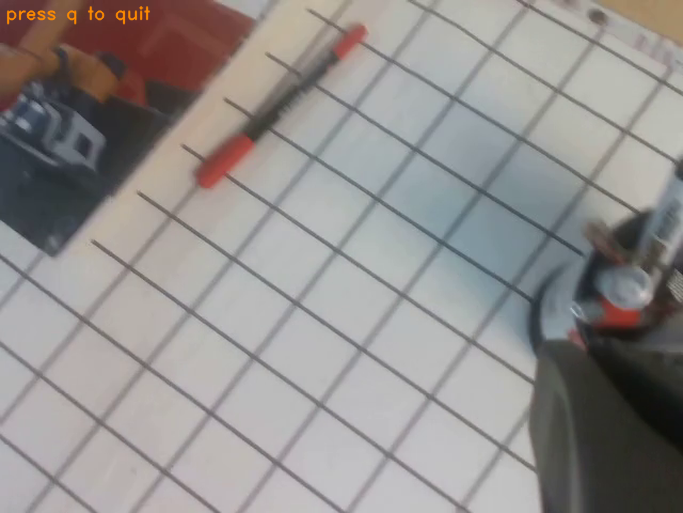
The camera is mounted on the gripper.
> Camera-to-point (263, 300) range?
382 mm or so.
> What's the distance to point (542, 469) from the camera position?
That's 112 mm.
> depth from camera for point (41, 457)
368 mm or so.
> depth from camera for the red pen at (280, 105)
404 mm or so.
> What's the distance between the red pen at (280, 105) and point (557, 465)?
Roughly 335 mm in a straight line.
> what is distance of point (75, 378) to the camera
Maybe 377 mm.
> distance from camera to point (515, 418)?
It's about 361 mm away.
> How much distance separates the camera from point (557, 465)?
104 mm, roughly.
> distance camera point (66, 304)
That's 386 mm.
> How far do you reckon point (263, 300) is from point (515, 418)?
approx 158 mm
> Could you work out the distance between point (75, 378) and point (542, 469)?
Around 324 mm.
